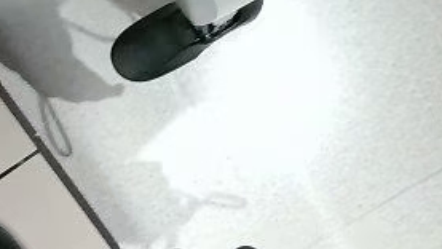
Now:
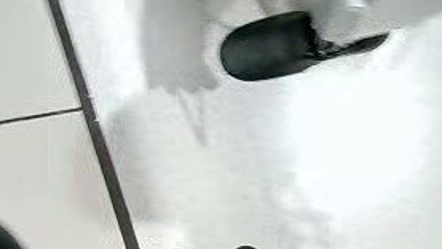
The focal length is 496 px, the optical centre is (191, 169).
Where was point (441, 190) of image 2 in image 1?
[389, 118]
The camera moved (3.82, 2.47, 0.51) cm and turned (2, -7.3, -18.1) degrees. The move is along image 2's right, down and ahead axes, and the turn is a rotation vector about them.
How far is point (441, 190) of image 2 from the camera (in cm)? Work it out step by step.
In image 1: (389, 118)
Lens distortion: too large to triangulate
Depth ≈ 58.6 cm
